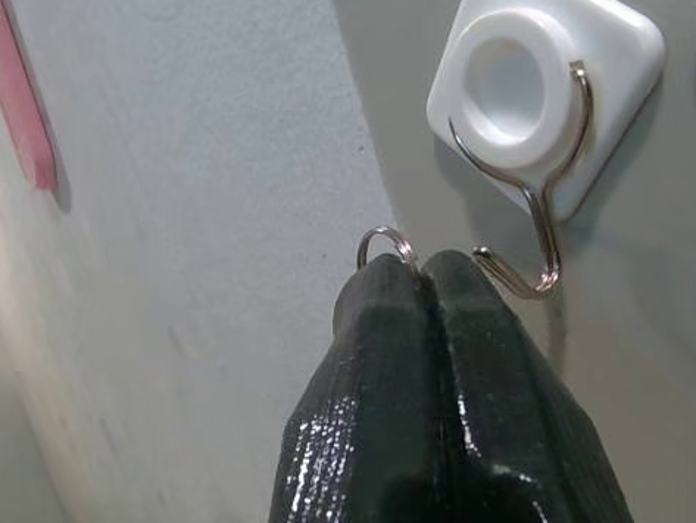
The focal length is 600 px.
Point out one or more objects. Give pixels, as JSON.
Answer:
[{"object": "key ring", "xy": [386, 245]}]

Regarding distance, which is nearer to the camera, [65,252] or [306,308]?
[306,308]

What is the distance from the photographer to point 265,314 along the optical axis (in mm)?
250

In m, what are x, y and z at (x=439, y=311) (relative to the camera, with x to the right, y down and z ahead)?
(0.012, 0.006, 0.076)

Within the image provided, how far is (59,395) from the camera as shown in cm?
86.6

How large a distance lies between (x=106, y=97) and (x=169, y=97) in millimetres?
91

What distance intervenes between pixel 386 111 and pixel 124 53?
191 mm

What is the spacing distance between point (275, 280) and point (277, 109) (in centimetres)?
6.9

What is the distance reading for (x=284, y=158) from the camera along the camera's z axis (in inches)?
7.84

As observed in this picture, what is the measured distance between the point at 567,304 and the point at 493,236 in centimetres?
2.2

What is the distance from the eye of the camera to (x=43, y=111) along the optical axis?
45.8 cm

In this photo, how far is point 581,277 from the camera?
0.115 meters

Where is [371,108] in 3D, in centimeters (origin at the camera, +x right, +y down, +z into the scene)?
(0.6, -4.1, 15.6)

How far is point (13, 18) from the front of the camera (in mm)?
450

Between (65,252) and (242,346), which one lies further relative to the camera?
(65,252)

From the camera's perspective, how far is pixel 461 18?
0.115 meters

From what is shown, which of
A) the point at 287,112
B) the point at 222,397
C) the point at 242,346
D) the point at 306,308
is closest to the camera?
the point at 287,112

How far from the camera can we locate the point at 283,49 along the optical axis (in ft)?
0.591
